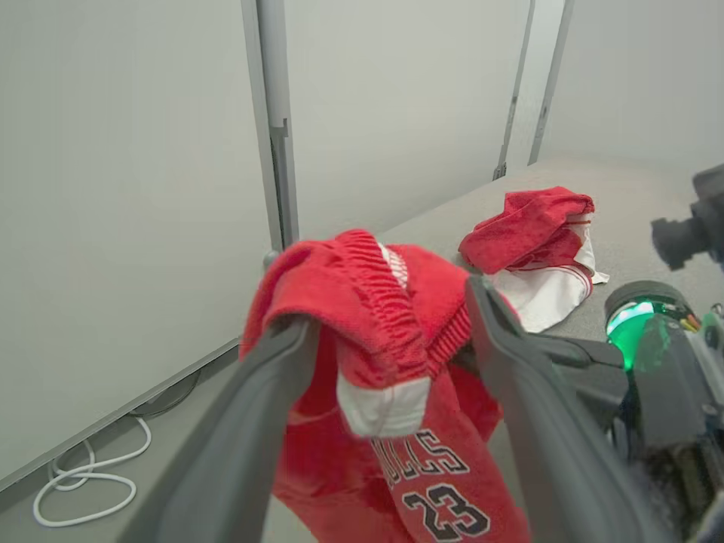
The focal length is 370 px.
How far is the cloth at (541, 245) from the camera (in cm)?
44.0
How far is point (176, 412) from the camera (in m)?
0.707
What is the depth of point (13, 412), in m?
0.488
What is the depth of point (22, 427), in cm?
50.3
